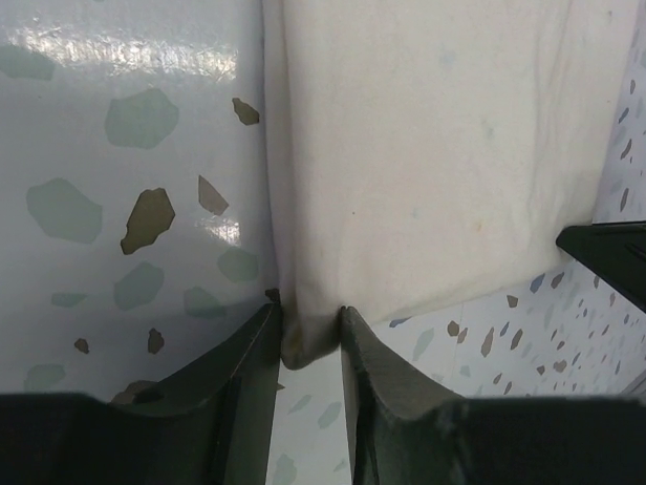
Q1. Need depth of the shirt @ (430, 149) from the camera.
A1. Its depth is about 15.8 centimeters.

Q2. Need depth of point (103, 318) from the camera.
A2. Its depth is about 11.8 centimeters.

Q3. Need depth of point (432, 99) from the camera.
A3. Its depth is about 15.3 centimeters.

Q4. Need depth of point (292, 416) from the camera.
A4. Its depth is about 17.3 centimeters.

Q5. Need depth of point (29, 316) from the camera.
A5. Its depth is about 10.7 centimeters.

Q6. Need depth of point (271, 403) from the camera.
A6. Its depth is about 12.4 centimeters.

